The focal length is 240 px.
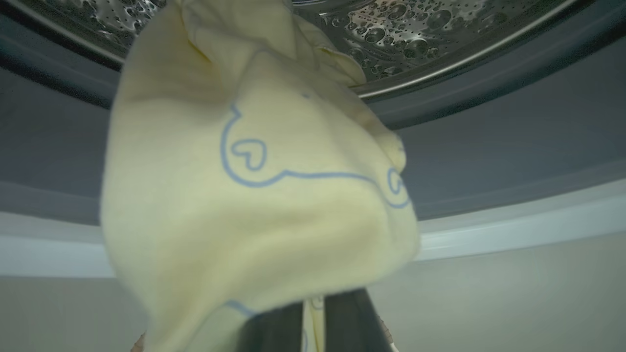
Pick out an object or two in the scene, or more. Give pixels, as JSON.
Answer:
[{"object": "grey rubber ring", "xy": [488, 132]}, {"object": "clothes", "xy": [254, 195]}]

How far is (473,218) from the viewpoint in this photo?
18.5 cm

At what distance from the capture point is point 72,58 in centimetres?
14.1

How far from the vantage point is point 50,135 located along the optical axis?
127mm

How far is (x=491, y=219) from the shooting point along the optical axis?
0.18 meters

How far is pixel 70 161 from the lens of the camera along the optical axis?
0.13m

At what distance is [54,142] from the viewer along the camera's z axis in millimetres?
127

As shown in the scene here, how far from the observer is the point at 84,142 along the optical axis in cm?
14.0
